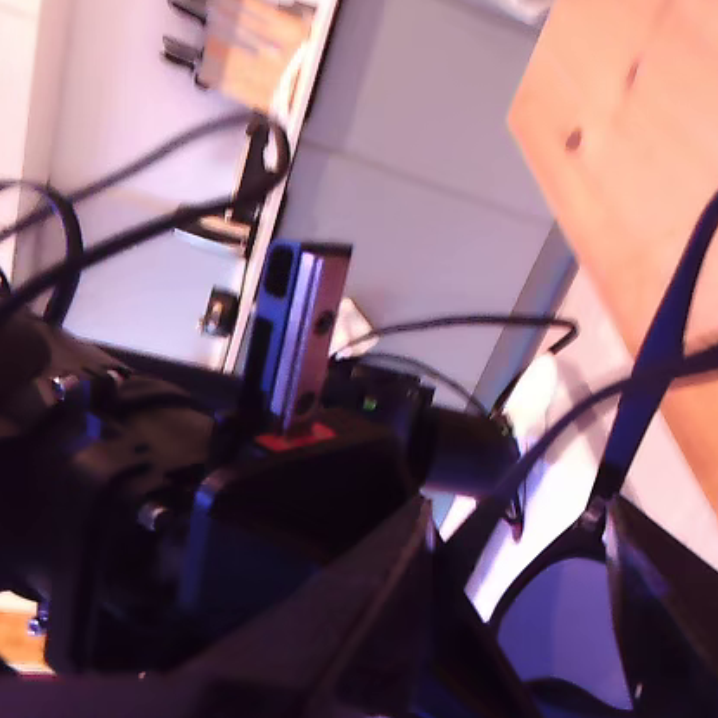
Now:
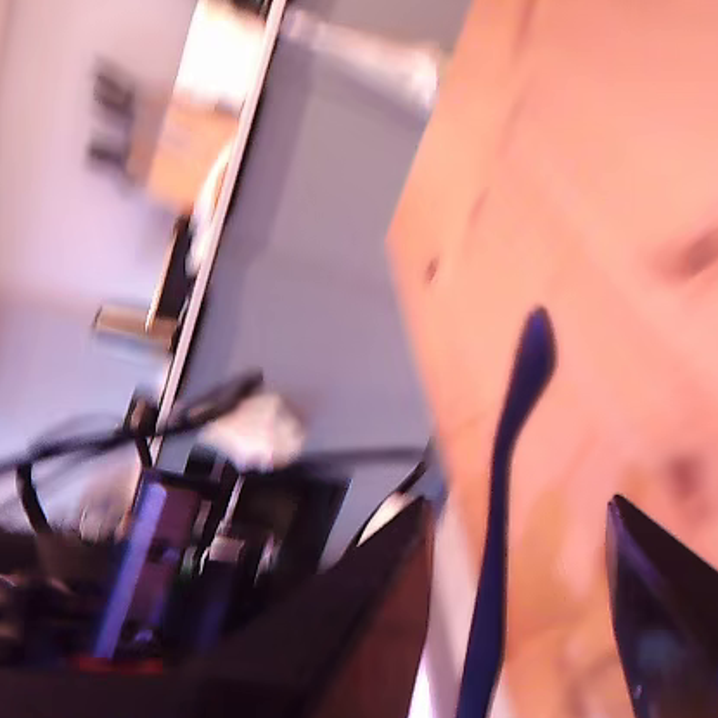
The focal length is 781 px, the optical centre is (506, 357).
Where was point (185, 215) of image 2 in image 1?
[261, 113]
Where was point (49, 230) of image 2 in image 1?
[129, 127]
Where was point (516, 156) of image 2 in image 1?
[683, 16]
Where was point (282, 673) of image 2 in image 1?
on the gripper
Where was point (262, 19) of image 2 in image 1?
out of view
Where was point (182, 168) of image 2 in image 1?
[258, 65]
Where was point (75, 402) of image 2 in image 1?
[156, 298]
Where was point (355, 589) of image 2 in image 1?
on the gripper
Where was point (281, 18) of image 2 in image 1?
out of view
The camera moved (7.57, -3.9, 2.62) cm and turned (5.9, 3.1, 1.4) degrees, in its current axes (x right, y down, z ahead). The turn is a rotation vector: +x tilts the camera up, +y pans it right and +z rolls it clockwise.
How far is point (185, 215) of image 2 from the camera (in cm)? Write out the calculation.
In image 1: (261, 113)
Lens distortion: small
Corrected for the turn = (261, 113) rotated by (-5.9, -3.1, -1.4) degrees = (216, 202)
Parallax in x = 216 − 185 = 31 px
Pixels from centre = 216 − 506 = -290 px
Depth = (focal length × move right − pixels from centre × move ahead) / parallax = (781 × 7.57 − (-290) × 2.62) / 31 = (5912.17 − (-759.8)) / 31 = 6671.97 / 31 = 215.2 cm
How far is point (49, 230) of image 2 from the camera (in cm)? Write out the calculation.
In image 1: (129, 127)
Lens distortion: small
Corrected for the turn = (129, 127) rotated by (-5.9, -3.1, -1.4) degrees = (81, 217)
Parallax in x = 81 − 49 = 32 px
Pixels from centre = 81 − 506 = -425 px
Depth = (focal length × move right − pixels from centre × move ahead) / parallax = (781 × 7.57 − (-425) × 2.62) / 32 = (5912.17 − (-1113.5)) / 32 = 7025.67 / 32 = 219.6 cm
